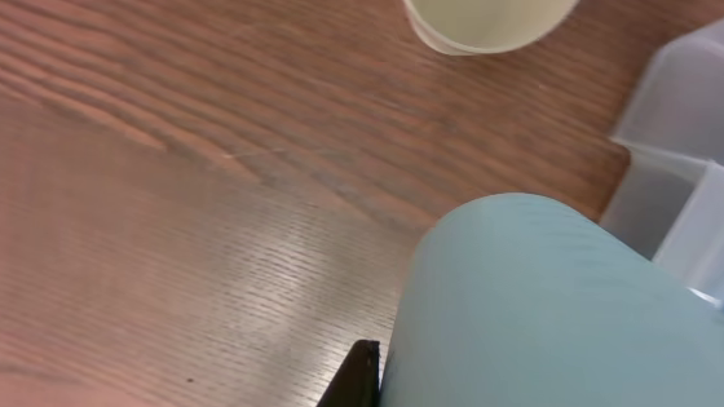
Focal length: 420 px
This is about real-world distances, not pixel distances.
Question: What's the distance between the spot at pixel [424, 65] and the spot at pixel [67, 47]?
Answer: 21.0 cm

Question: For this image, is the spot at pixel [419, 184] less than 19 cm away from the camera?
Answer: no

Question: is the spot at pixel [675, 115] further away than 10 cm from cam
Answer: yes

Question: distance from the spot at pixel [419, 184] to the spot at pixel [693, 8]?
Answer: 18.2 cm

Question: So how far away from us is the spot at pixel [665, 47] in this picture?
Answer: 23.2 cm

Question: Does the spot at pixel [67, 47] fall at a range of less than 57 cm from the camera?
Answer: yes

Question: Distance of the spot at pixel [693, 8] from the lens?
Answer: 22.9 cm

